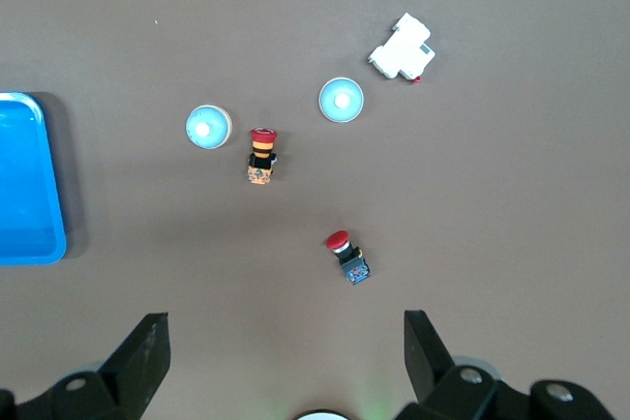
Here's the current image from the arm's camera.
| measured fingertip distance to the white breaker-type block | 450 mm |
